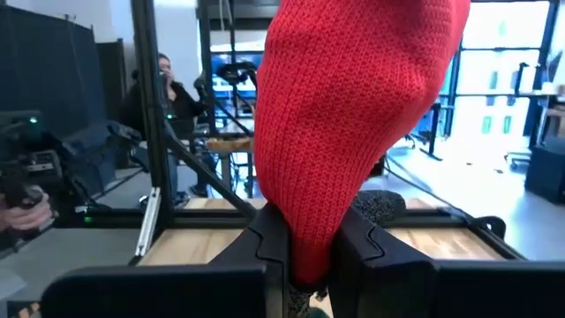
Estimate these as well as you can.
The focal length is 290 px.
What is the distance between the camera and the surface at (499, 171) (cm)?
approximately 372.6 cm
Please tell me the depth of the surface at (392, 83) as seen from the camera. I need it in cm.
approximately 7.1 cm
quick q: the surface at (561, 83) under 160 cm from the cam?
no
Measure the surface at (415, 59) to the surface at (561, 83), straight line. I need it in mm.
approximately 5106 mm
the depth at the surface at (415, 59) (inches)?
approximately 2.8 in
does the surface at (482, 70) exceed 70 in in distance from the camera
yes
